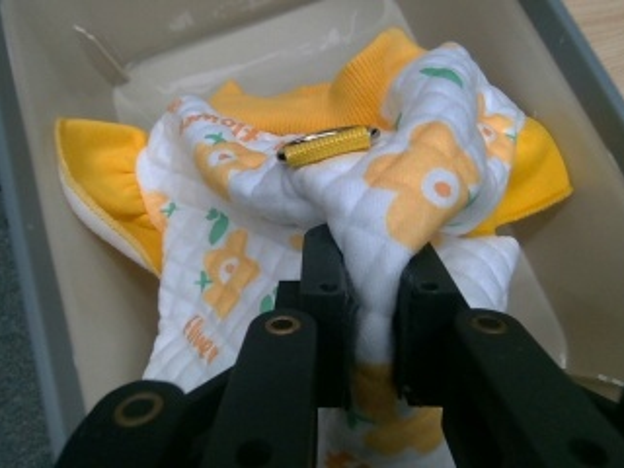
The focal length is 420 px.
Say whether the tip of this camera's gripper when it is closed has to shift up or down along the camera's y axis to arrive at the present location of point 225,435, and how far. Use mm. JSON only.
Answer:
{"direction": "down", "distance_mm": 16}

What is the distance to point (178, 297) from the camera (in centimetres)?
15.5

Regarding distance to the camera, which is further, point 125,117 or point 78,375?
point 125,117

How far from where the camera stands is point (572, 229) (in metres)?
0.166

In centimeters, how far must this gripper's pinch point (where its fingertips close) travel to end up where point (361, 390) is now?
3.6

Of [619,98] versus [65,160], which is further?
[65,160]

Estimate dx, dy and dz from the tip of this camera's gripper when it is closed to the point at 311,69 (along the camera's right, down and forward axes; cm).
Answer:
(-1.2, -10.1, 12.6)

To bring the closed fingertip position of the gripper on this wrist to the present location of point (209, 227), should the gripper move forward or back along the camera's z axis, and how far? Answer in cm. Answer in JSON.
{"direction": "forward", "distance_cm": 4.8}

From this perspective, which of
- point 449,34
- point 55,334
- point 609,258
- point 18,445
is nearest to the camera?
point 55,334

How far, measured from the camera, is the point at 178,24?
23.1cm

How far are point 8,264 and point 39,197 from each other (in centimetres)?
87.8

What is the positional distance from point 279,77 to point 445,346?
0.659 feet

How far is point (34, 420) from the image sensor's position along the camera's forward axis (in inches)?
30.77

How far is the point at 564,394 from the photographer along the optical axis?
54 mm

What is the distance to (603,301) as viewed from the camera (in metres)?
0.162

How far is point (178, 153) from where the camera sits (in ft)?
0.550

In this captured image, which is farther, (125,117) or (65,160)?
(125,117)

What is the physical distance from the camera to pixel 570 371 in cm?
18.9

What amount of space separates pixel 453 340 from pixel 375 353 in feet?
0.065

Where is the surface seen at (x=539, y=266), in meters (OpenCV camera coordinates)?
(0.106, 0.015, 0.196)

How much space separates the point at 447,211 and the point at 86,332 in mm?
121

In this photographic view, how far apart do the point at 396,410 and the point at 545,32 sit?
5.51 inches

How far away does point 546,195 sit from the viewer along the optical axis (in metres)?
0.154

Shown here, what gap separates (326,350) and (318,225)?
39 mm

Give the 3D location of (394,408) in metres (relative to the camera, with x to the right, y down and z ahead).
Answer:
(0.017, 0.036, 0.086)

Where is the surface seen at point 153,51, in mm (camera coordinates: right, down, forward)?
(-90, -103, 240)

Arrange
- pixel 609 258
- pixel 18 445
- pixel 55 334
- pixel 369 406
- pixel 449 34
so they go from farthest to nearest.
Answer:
pixel 18 445 > pixel 449 34 > pixel 609 258 > pixel 55 334 > pixel 369 406
